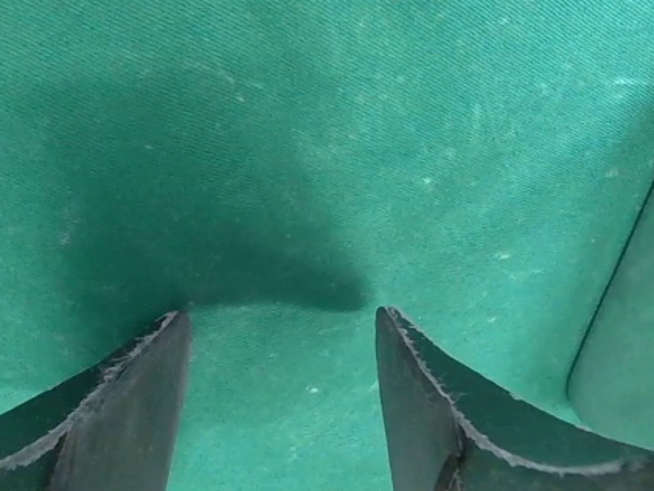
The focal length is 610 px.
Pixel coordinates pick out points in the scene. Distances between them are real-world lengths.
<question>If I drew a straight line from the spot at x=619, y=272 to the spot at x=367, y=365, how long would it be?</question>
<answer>3.1 inches</answer>
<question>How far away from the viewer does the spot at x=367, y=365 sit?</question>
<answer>I'd estimate 6.7 inches.</answer>
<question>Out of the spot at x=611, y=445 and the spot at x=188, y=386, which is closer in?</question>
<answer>The spot at x=611, y=445.</answer>
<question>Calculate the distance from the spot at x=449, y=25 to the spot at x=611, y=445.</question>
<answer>approx 3.4 inches</answer>
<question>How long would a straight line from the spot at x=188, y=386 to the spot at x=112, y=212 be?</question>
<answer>Roughly 2.1 inches in a straight line.</answer>
